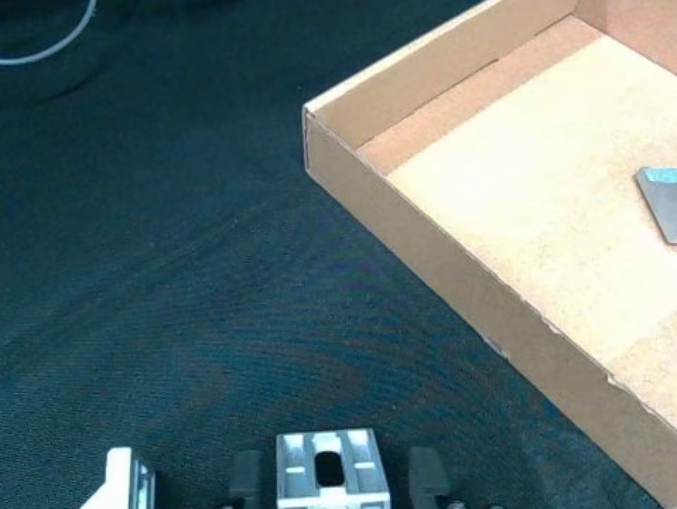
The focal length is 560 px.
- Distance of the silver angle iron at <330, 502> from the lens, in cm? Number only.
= 16.0
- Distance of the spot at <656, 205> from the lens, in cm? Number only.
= 25.7
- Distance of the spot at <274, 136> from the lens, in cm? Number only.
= 27.9
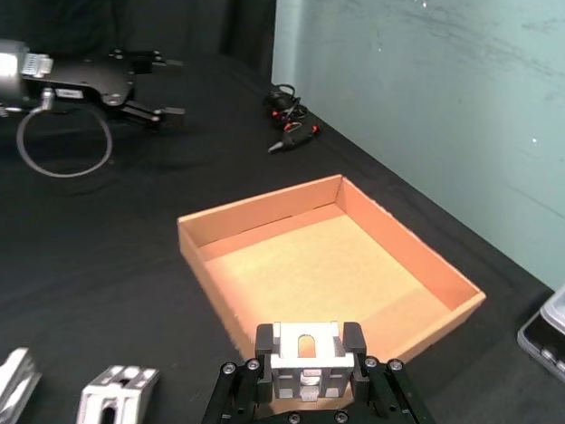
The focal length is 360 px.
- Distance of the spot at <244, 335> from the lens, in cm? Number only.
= 25.4
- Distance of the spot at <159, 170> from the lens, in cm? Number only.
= 44.6
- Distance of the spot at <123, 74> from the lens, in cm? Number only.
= 36.7
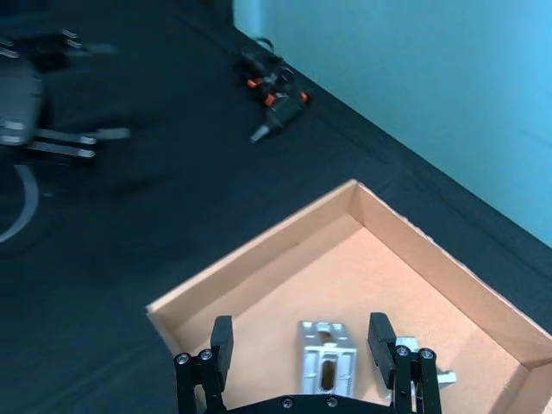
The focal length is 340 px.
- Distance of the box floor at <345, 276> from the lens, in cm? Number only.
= 28.6
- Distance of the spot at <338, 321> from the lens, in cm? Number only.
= 26.0
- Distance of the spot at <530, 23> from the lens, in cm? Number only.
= 47.3
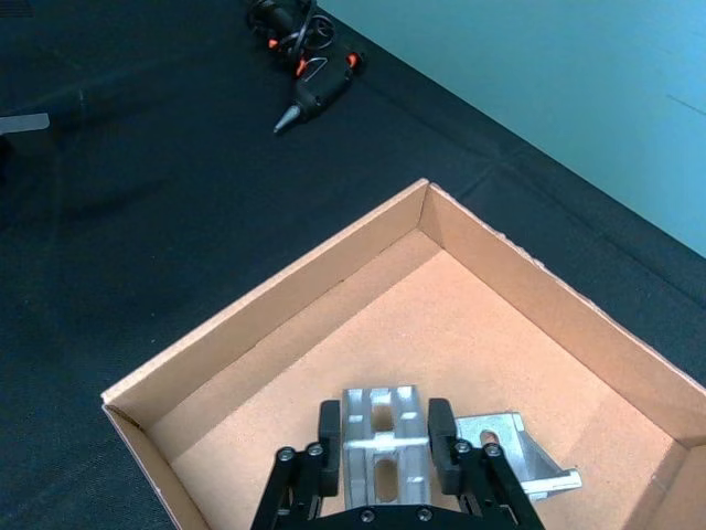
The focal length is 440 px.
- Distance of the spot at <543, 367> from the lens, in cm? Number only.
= 23.7
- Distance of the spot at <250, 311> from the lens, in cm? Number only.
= 21.0
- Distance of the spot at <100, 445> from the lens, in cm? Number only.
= 20.1
